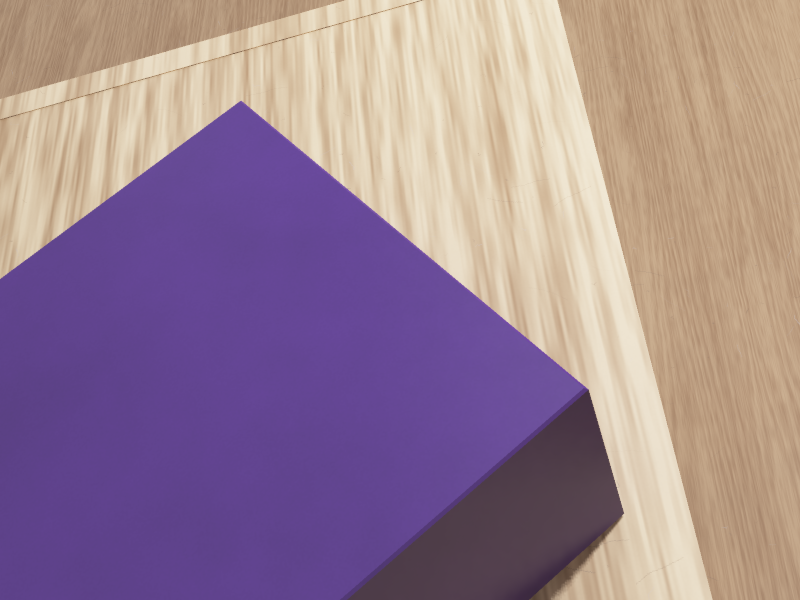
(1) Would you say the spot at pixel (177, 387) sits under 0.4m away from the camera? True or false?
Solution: True
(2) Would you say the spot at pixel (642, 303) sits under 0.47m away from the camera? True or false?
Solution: False
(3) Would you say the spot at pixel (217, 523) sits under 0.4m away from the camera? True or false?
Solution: True
